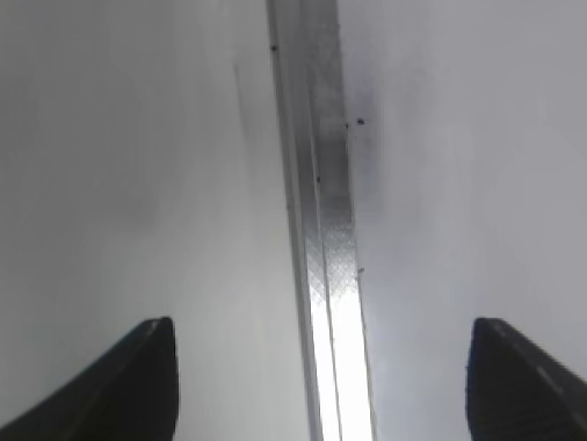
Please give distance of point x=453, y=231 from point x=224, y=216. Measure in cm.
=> I'd say 7.3 centimeters.
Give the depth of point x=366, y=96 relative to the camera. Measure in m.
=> It's roughly 0.173 meters from the lens.
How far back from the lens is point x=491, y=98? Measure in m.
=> Maybe 0.177 meters.
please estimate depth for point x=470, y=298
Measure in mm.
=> It's about 186 millimeters away.
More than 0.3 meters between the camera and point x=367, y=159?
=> no
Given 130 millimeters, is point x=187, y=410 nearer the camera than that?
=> no
